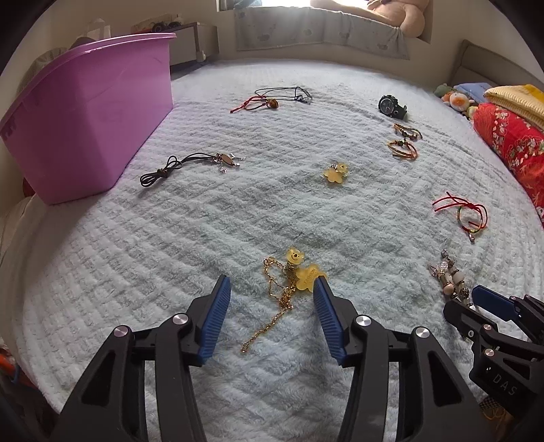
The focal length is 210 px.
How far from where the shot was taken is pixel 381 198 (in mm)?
188

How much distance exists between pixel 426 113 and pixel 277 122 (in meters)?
0.533

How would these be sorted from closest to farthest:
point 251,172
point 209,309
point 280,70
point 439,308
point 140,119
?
point 209,309 → point 439,308 → point 251,172 → point 140,119 → point 280,70

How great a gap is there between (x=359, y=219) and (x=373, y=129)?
0.215m

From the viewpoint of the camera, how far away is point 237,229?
0.530 feet

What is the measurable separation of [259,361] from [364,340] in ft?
0.214

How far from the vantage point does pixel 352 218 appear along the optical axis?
0.554 ft

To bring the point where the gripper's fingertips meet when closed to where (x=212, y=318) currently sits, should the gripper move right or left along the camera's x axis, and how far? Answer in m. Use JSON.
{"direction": "left", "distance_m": 0.027}

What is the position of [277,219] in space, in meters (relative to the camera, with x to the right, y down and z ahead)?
(0.004, -0.006, 0.168)

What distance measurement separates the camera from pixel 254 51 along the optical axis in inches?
36.40

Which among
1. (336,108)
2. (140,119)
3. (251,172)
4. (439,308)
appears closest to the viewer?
(439,308)

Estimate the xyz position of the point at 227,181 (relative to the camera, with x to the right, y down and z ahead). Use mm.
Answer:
(-44, -46, 199)

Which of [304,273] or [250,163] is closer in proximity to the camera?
[304,273]

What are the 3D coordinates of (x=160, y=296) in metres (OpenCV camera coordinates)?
(-0.078, 0.048, 0.125)

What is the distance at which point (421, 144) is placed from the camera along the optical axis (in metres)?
0.277

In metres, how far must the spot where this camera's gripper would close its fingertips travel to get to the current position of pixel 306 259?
0.030

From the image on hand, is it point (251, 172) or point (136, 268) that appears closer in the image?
point (136, 268)

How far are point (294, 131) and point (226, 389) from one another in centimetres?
29.8

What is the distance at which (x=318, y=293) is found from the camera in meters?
0.109

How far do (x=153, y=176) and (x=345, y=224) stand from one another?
19.8 cm

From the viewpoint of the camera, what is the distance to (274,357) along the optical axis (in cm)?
10.3

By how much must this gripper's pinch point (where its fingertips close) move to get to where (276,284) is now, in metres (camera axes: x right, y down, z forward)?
(0.003, 0.002, 0.003)

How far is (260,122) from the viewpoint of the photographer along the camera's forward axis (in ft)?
0.964

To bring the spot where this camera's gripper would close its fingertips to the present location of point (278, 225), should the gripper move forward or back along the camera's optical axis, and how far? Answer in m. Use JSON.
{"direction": "forward", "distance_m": 0.034}

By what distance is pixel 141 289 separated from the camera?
0.127 m

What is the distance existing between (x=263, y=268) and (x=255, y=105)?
33.9cm

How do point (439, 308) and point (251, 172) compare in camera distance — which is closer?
point (439, 308)
